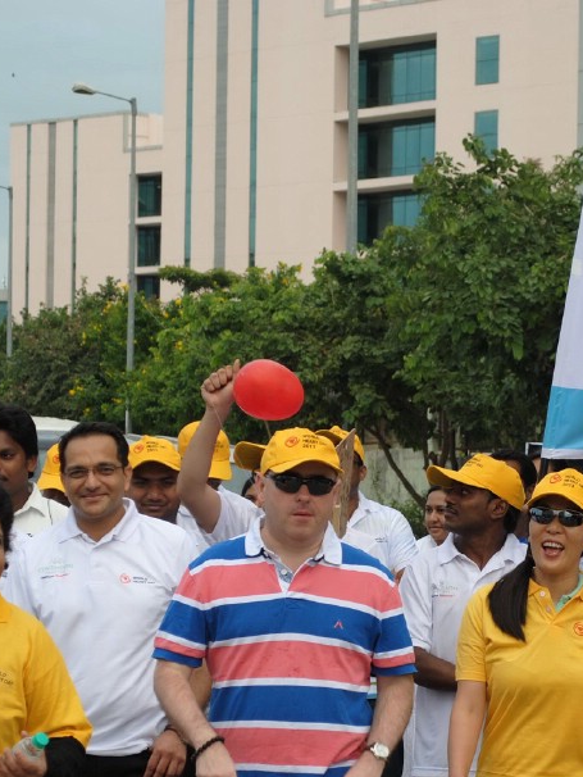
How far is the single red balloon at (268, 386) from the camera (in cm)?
677.3
